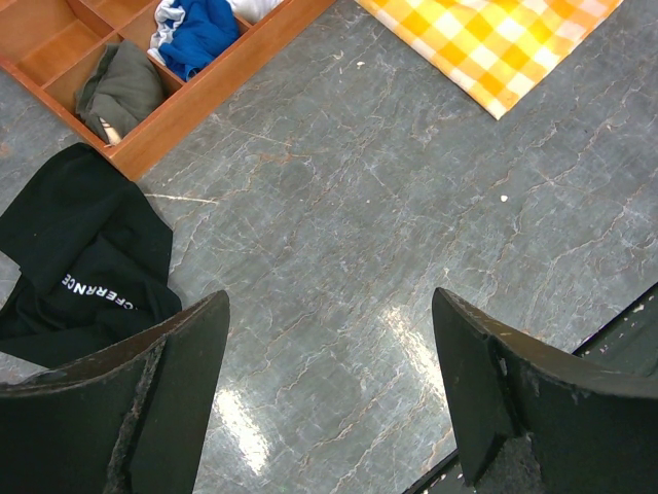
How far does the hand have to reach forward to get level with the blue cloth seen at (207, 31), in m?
approx. 0.297 m
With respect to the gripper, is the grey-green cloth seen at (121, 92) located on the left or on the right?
left
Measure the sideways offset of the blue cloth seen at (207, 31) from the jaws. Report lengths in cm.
left 11.2 cm
